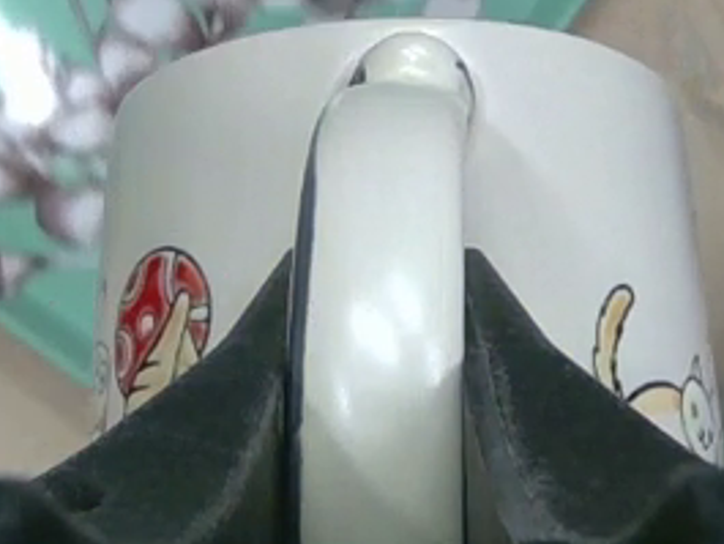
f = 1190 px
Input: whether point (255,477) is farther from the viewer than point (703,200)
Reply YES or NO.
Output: NO
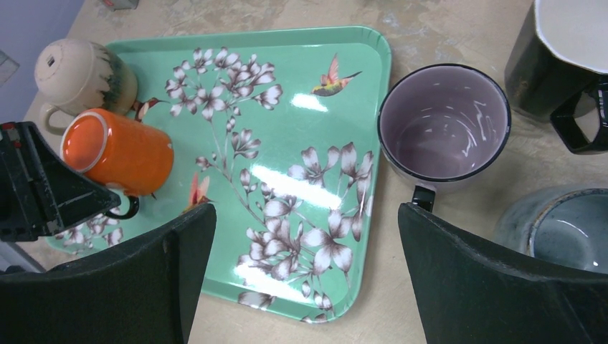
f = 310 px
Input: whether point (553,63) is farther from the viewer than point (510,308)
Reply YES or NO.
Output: YES
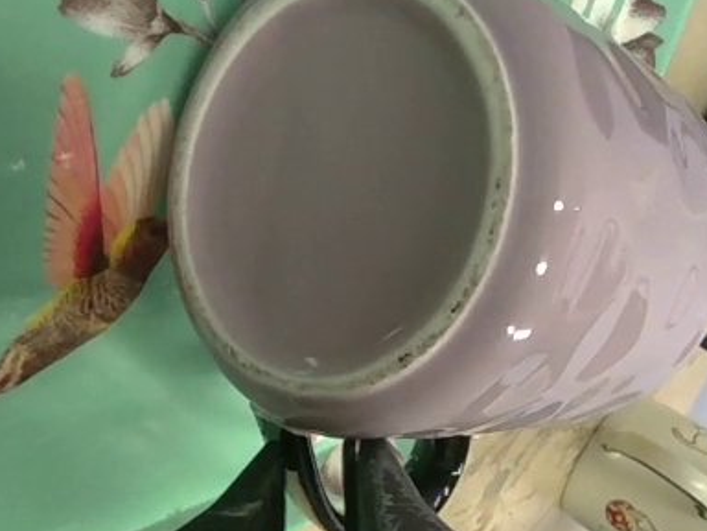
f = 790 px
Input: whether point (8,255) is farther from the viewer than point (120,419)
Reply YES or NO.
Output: NO
